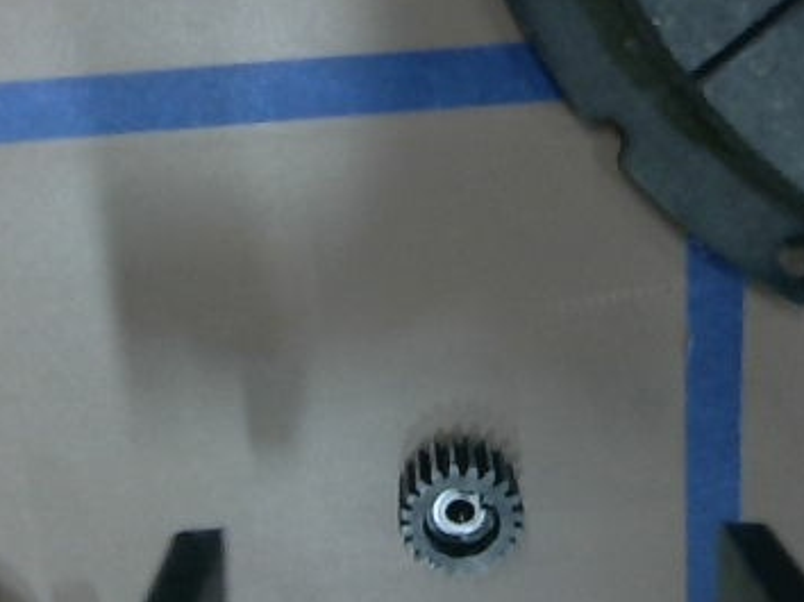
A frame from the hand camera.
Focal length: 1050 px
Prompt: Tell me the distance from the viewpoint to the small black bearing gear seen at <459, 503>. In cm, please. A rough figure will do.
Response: 18

